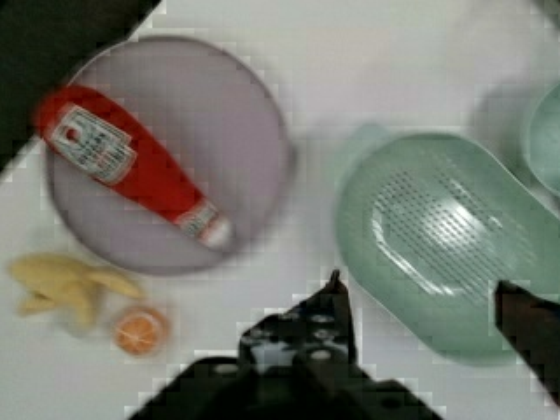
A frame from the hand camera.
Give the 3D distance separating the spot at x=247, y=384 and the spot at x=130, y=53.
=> ~53.1 cm
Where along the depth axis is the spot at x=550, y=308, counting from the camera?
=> ~14.5 cm
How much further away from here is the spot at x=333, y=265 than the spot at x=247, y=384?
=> ~46.4 cm
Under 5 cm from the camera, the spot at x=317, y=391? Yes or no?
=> No
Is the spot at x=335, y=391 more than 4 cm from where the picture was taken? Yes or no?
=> Yes
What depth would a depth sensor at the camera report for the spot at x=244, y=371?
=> ~10.5 cm
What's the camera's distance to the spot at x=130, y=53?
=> ~57.4 cm
